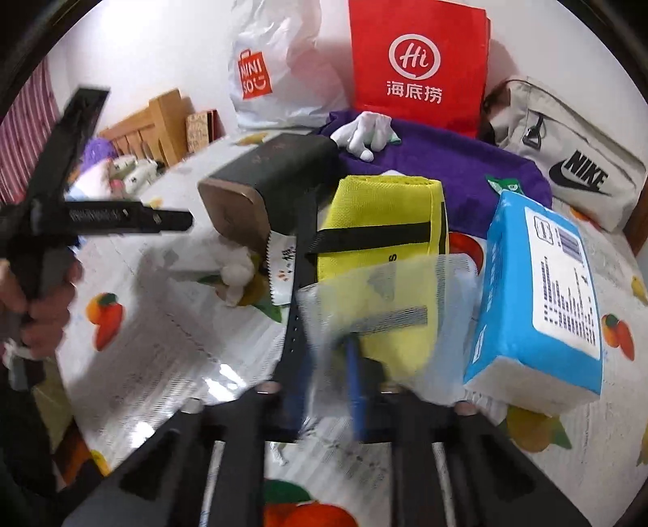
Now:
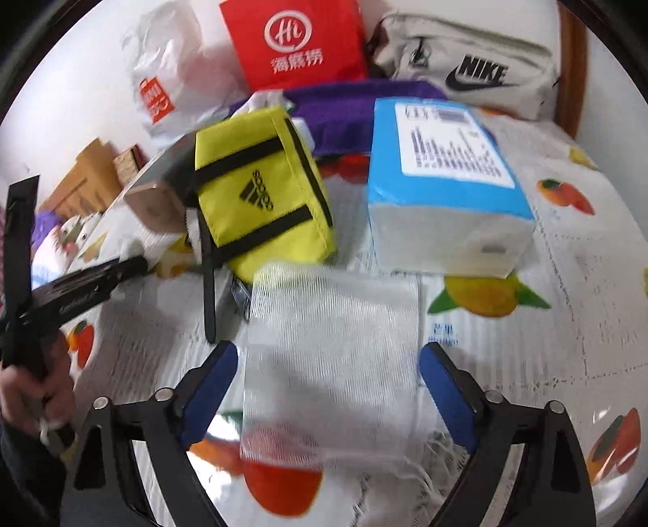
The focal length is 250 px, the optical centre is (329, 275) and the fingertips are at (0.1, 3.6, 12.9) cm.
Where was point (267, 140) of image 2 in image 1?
[417, 223]
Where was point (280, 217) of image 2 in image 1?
[396, 312]
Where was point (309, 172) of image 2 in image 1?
[442, 273]
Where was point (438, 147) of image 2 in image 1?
[560, 294]
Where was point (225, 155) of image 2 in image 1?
[368, 225]
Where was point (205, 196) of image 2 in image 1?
[327, 264]
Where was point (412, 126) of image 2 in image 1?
[541, 254]
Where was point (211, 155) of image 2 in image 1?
[353, 220]
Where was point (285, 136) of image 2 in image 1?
[436, 224]
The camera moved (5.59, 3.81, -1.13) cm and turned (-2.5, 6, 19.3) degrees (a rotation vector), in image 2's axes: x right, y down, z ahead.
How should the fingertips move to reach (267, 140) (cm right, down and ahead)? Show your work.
In image 1: (417, 223)
Lens distortion: too large to triangulate
Depth ≈ 12.8 cm
Right of the camera ≈ -3.6 cm
Down from the camera ≈ -7.9 cm
From the fingertips = (right, down, depth) − fingertips = (-3.6, -7.9, 12.8) − (0.1, 3.6, 12.9) = (-3.7, -11.5, -0.1) cm
Between the fingers? no
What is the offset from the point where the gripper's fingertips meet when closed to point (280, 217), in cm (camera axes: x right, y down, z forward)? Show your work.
In image 1: (396, 312)
Lens distortion: small
Without the rotation = (396, 312) rotated by (2.5, -6, -19.3) degrees = (375, 281)
Parallax in x = 375 − 280 = 95 px
Pixels from centre = 375 − 329 = 46 px
Depth = (focal length × move right − pixels from centre × move ahead) / parallax = (250 × 5.59 − 46 × (-1.13)) / 95 = (1397.5 − (-51.98)) / 95 = 1449.48 / 95 = 15.3 cm
Right of the camera ≈ -3.1 cm
Down from the camera ≈ -3.7 cm
From the fingertips = (right, down, depth) − fingertips = (-3.1, -3.7, 15.3) − (0.1, 3.6, 12.9) = (-3.2, -7.3, 2.4) cm
Between the fingers? no
